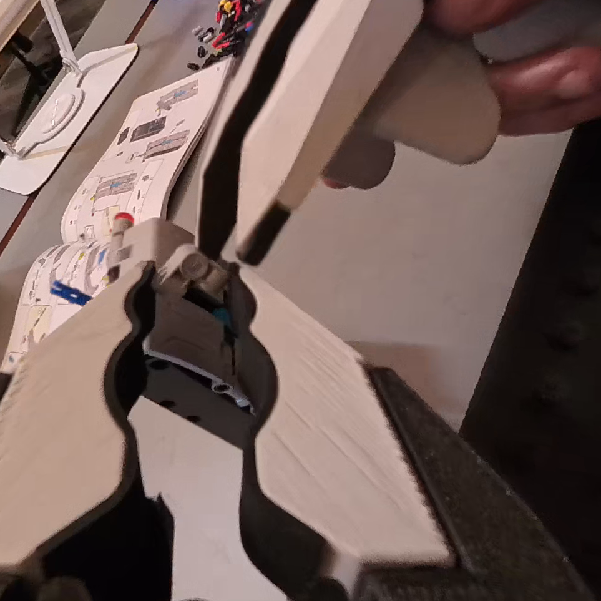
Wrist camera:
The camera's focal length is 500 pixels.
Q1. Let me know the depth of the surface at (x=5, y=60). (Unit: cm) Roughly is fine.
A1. Close to 299 cm.

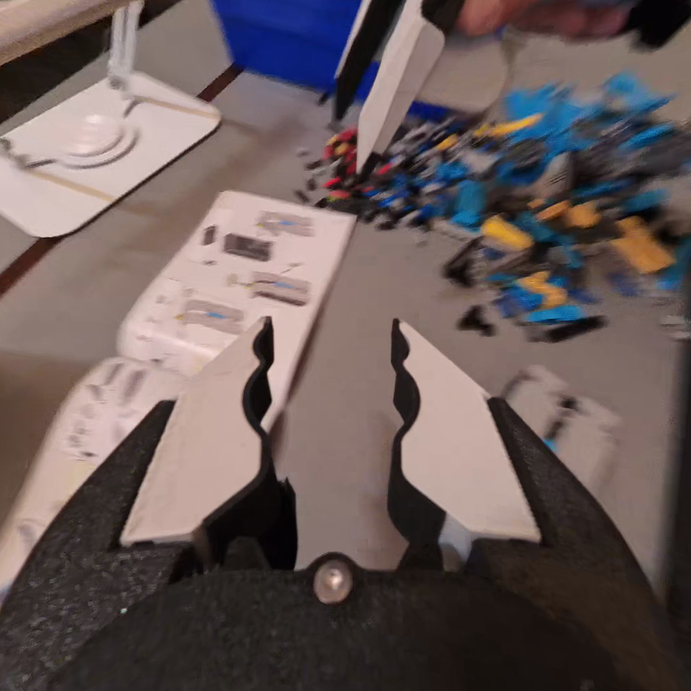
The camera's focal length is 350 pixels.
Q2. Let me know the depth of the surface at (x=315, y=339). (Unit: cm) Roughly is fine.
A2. Close to 27 cm.

